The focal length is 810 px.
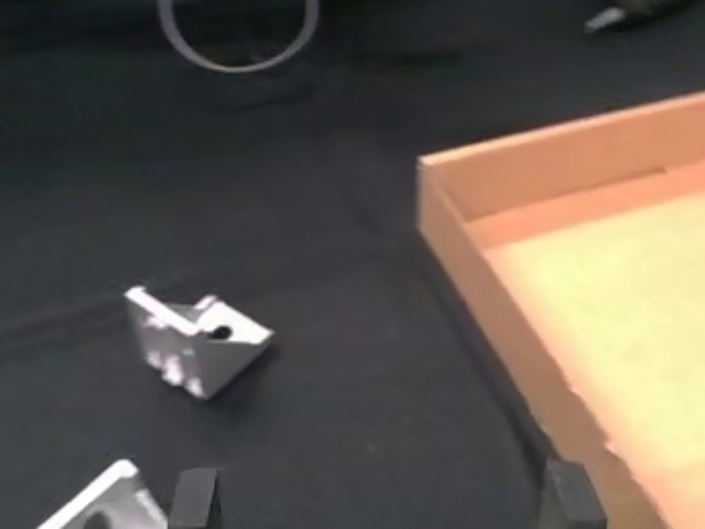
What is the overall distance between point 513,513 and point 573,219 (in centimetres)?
15.5

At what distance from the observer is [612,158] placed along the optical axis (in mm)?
389

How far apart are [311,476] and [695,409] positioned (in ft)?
0.474

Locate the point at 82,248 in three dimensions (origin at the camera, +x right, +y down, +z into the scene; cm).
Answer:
(-12.6, -0.8, 37.2)

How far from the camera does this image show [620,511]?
259mm

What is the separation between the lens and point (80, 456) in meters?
0.296

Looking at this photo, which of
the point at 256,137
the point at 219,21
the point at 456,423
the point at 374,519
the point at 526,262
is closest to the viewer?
the point at 374,519

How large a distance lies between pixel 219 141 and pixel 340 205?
0.083 metres

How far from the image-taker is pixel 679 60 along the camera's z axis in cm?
48.4

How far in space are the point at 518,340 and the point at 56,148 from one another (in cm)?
26.9

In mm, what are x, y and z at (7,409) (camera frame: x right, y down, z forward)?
(-134, 56, 311)

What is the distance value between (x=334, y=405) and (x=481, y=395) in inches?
2.21

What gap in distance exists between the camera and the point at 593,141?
1.242ft

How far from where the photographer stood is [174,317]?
28.9 cm

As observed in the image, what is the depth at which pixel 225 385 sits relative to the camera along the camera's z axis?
1.043 feet

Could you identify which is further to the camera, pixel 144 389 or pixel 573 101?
pixel 573 101

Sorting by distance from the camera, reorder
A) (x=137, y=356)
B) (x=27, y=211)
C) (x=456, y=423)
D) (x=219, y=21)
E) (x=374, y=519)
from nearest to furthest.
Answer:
(x=374, y=519) → (x=456, y=423) → (x=137, y=356) → (x=27, y=211) → (x=219, y=21)

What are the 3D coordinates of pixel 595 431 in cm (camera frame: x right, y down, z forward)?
(7.7, 5.3, 26.1)

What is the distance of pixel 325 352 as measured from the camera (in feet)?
1.080

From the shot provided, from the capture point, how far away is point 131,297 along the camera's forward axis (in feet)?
0.971

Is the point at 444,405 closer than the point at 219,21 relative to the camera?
Yes

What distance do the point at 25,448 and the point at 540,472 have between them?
0.187m
